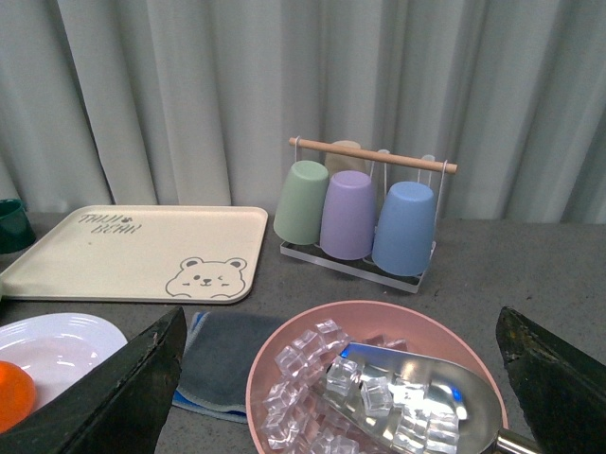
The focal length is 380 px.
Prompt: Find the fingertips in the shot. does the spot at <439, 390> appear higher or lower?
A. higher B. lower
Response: B

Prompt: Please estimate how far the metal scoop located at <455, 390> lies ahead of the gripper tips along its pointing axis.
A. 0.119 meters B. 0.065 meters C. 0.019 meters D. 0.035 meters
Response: A

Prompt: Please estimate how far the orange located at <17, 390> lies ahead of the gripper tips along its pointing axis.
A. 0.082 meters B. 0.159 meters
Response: B

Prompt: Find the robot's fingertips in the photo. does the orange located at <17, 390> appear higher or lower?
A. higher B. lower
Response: B

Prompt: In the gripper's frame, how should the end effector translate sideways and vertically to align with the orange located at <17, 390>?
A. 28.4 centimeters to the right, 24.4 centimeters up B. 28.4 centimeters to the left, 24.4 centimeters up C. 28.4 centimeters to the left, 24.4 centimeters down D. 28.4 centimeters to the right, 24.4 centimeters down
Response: C

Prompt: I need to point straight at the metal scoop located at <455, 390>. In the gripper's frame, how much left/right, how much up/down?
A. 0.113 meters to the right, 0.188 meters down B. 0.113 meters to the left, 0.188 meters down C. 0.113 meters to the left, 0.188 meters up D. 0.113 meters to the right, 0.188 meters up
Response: A

